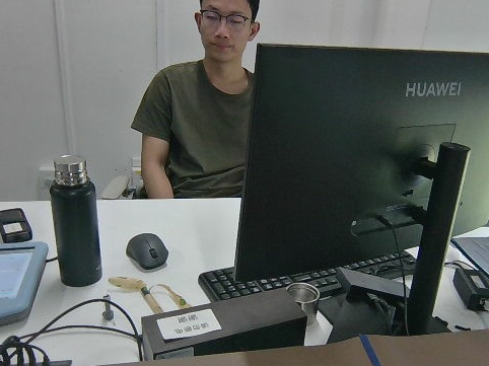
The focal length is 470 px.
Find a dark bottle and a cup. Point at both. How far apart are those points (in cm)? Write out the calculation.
Dark bottle: at (72, 191), depth: about 76.0 cm
Cup: at (304, 294), depth: about 79.3 cm
Difference in the image plane: about 41.6 cm
Depth difference = 79.3 - 76.0 = 3.3 cm
Total distance = sqrt(difference in the image plane^2 + depth difference^2) = sqrt(41.6^2 + 3.3^2) = 41.7 cm
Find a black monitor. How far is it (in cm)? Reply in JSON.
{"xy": [345, 118], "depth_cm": 58.8}
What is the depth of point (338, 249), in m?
0.692
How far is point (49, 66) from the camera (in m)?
2.094
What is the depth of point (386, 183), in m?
0.673
